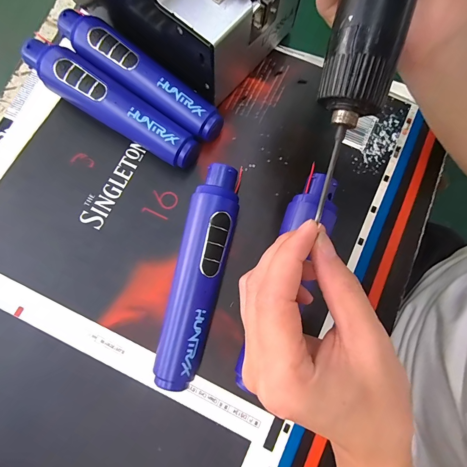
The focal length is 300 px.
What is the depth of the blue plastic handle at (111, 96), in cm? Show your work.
Edge pixels: (23, 43), (194, 163)
True span: about 18.6 cm
Span in pixels = sqrt((194 - 23)^2 + (163 - 43)^2) = 209 px
Depth = focal length * true span / span in pixels = 300 * 18.6 / 209 = 26.7 cm
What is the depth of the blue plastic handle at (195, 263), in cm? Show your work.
Edge pixels: (224, 164), (171, 392)
True span: about 18.9 cm
Span in pixels = sqrt((224 - 171)^2 + (392 - 164)^2) = 234 px
Depth = focal length * true span / span in pixels = 300 * 18.9 / 234 = 24.2 cm
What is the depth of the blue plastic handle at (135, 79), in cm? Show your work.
Edge pixels: (60, 14), (219, 133)
True span: about 18.2 cm
Span in pixels = sqrt((219 - 60)^2 + (133 - 14)^2) = 199 px
Depth = focal length * true span / span in pixels = 300 * 18.2 / 199 = 27.4 cm
